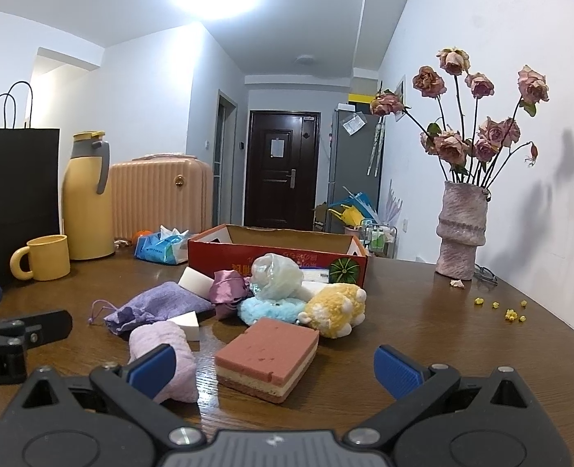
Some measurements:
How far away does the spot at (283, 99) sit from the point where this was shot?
190.9 in

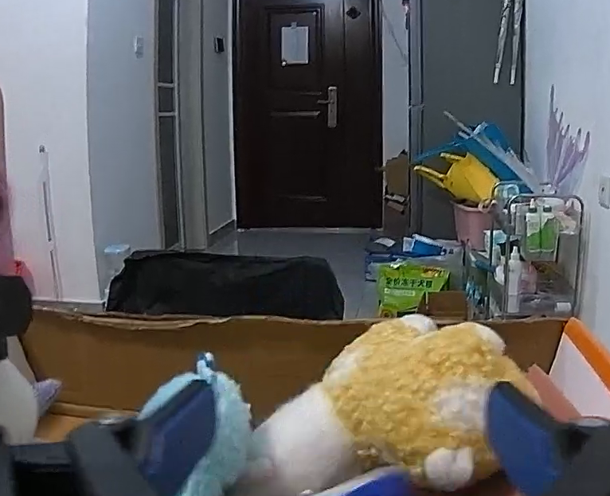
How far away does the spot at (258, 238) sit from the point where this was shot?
182.5 in

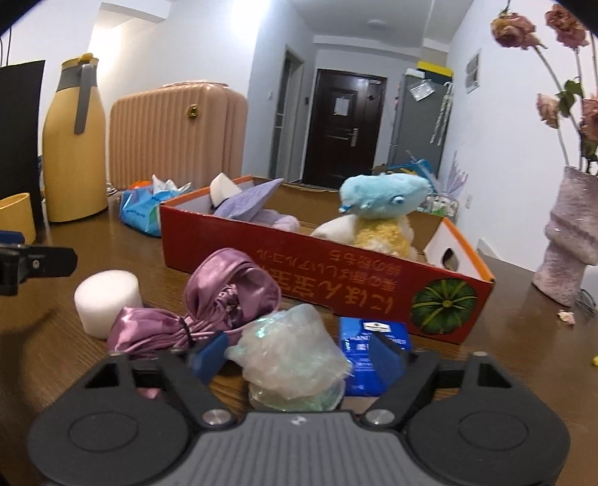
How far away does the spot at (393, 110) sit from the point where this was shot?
150.1 in

